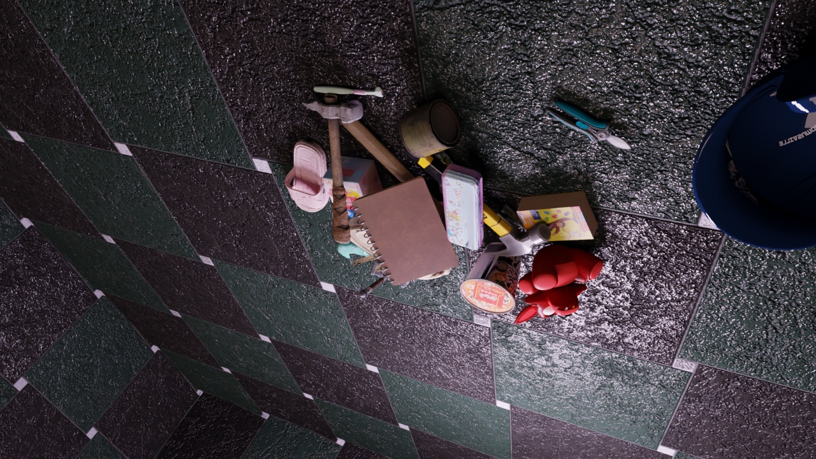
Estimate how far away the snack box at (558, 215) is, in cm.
113.8
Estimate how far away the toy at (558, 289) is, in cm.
123.1
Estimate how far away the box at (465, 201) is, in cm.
113.7
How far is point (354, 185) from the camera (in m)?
1.245
